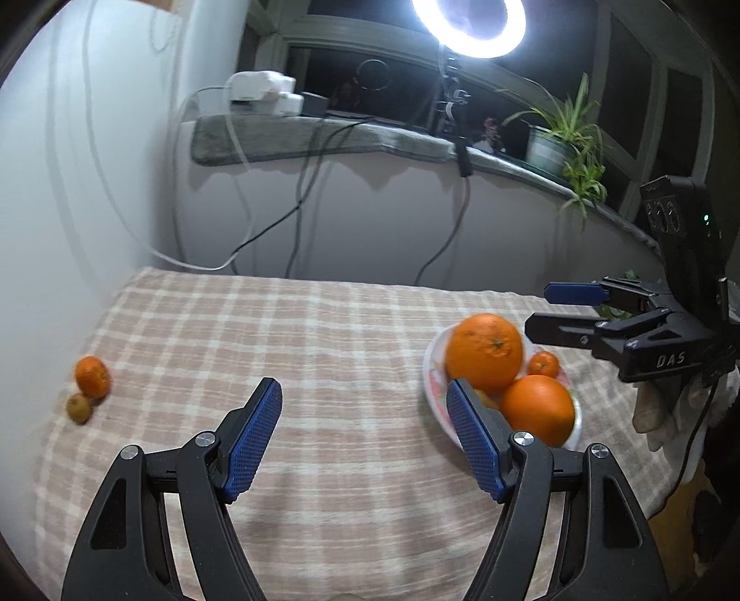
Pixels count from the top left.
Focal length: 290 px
### what depth is the spot at pixel (362, 84) at
91.7 centimeters

### I'd like the distance from the camera to the spot at pixel (154, 375).
20.6 centimeters

### What is the distance between the camera and the spot at pixel (244, 532)?
13.1 centimeters

### Estimate the distance from the camera to the spot at pixel (209, 208).
42.7 centimeters

### Estimate how far the spot at pixel (362, 84) lies from the spot at pixel (244, 532) in the physical scene.
133.3 centimeters

### From the camera, how far is the spot at pixel (404, 187)?
45.4 centimeters

### Tell me which of the spot at pixel (445, 367) and the spot at pixel (199, 96) sits nearer to the lens.
the spot at pixel (445, 367)

### If I drew a straight line from the spot at pixel (445, 367) to the spot at pixel (199, 96), how long would it be?
58.6 centimeters

